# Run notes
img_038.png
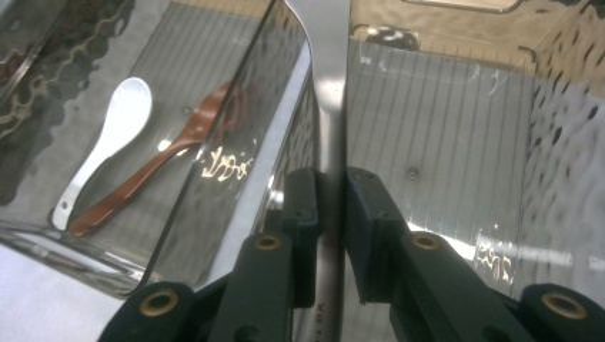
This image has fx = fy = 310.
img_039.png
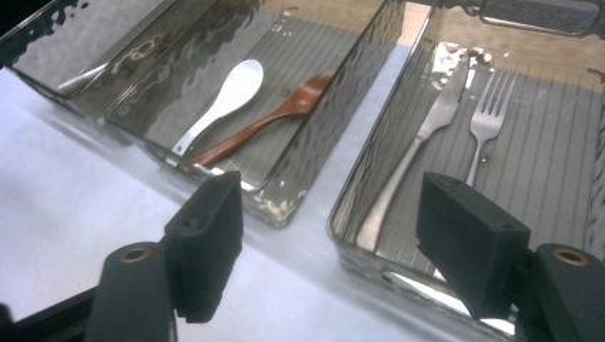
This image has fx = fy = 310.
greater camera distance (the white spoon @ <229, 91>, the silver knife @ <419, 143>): The white spoon
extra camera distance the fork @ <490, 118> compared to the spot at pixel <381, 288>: 4.9cm
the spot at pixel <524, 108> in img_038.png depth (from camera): 23.1cm
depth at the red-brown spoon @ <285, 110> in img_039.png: 29.0cm
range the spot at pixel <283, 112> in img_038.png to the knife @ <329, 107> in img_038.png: 17.6cm
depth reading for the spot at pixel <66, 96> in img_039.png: 25.9cm
